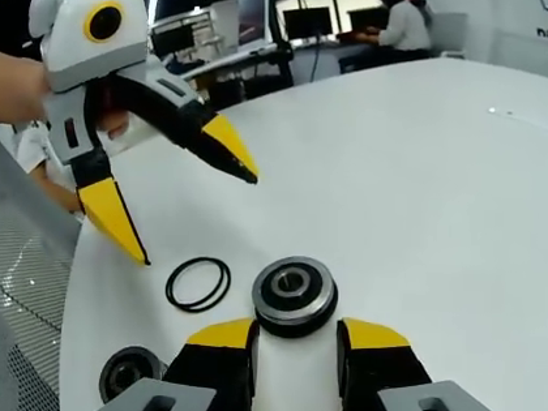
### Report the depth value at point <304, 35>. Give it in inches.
Close to 84.8 in.

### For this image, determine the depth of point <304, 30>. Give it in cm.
Point <304, 30> sits about 213.3 cm away.

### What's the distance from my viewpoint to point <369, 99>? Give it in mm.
It's about 439 mm away.

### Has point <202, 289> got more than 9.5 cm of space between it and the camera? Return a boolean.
true

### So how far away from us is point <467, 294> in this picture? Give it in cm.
It's about 11.7 cm away.

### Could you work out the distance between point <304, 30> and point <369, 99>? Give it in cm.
Around 219.3 cm, point to point.

